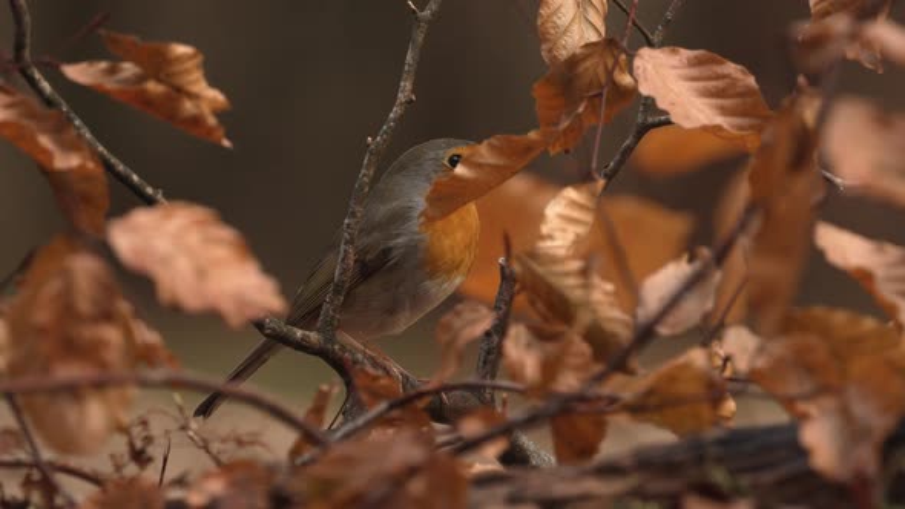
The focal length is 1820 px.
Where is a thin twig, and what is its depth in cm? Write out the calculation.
Pixel: (618, 357)
Endpoints: (456, 453), (756, 210)
Size in the image = sqrt((756 - 456)^2 + (453 - 210)^2) = 386 px
True size: about 12.6 cm
Depth = focal length * true size / size in the image = 1820 * 12.6 / 386 = 59.4 cm
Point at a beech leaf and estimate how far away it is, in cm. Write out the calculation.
Pixel: (195, 261)
Endpoints: (118, 218), (283, 311)
Size in the image = sqrt((283 - 118)^2 + (311 - 218)^2) = 189 px
True size: about 6.1 cm
Depth = focal length * true size / size in the image = 1820 * 6.1 / 189 = 58.7 cm
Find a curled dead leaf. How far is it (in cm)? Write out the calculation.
Pixel: (72, 345)
Endpoints: (63, 238), (82, 453)
Size in the image = sqrt((82 - 63)^2 + (453 - 238)^2) = 216 px
True size: about 6.8 cm
Depth = focal length * true size / size in the image = 1820 * 6.8 / 216 = 57.3 cm
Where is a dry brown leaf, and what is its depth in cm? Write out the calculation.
Pixel: (781, 212)
Endpoints: (766, 331), (799, 95)
Size in the image = sqrt((799 - 766)^2 + (331 - 95)^2) = 238 px
True size: about 7.2 cm
Depth = focal length * true size / size in the image = 1820 * 7.2 / 238 = 55.1 cm
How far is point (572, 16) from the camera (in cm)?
80.1
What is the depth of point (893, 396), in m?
0.576
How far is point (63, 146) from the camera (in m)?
0.650
